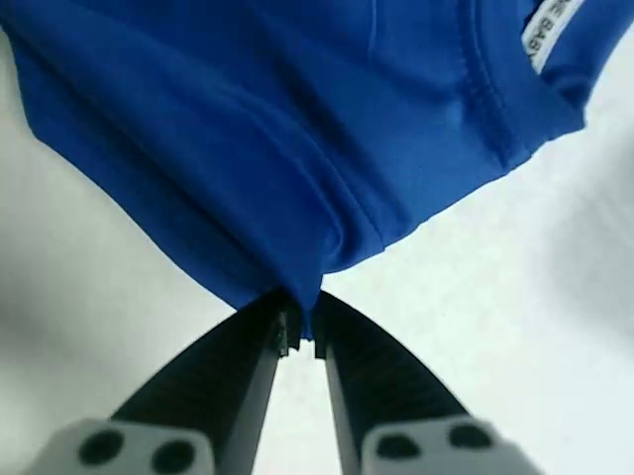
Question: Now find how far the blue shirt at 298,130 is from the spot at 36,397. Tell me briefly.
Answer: I'd say 14 centimetres.

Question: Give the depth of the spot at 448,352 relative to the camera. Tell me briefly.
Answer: I'd estimate 17 centimetres.

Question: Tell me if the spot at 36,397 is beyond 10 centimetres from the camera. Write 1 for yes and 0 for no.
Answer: 1

